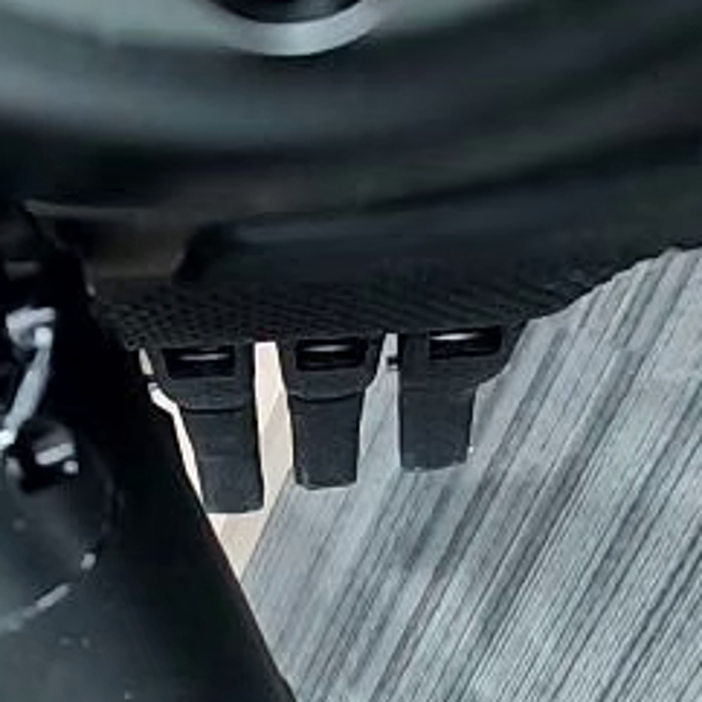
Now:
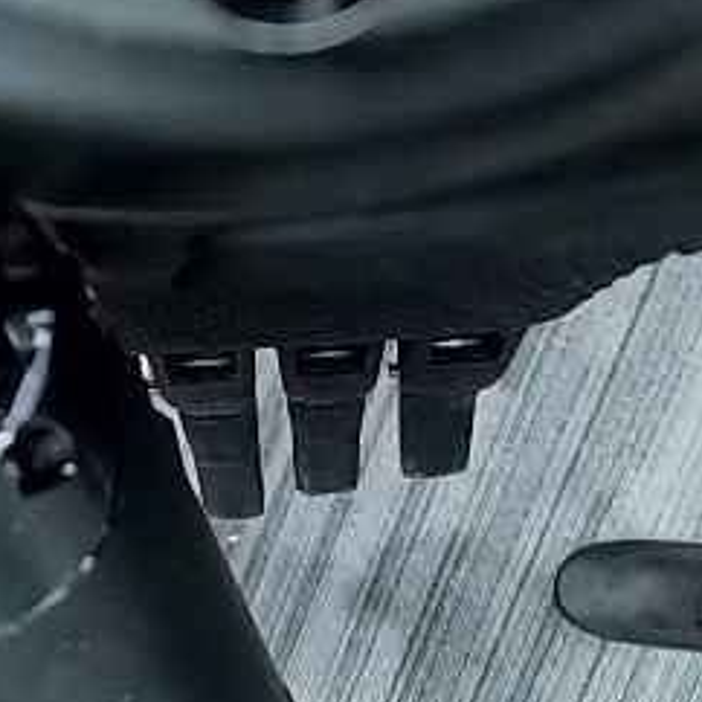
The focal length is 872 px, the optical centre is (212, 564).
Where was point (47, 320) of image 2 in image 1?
on the gripper
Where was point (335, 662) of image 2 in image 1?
[575, 590]
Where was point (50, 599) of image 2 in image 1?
moved
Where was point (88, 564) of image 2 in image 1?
moved
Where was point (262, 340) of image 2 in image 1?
on the gripper
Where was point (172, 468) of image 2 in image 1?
on the gripper
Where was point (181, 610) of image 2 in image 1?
on the gripper
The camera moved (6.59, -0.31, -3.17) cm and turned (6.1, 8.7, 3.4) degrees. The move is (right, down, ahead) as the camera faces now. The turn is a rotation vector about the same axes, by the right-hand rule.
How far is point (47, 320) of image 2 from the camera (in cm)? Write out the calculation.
Match in image 1: it moves with the camera, so can't triangulate
Estimated depth ≈ 5.9 cm
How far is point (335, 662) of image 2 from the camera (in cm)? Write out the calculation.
Match in image 1: (575, 590)
Lens distortion: small
Corrected for the turn = (575, 590) rotated by (-6.1, -8.7, -3.4) degrees = (433, 663)
Disparity in x = 433 - 335 = 98 px
Pixels from centre = 433 - 212 = 221 px
Depth = (focal length · move right - pixels from centre · move ahead) / disparity = (872 · 6.59 - 221 · (-3.17)) / 98 = (5746.48 - (-700.57)) / 98 = 6447.05 / 98 = 65.8 cm
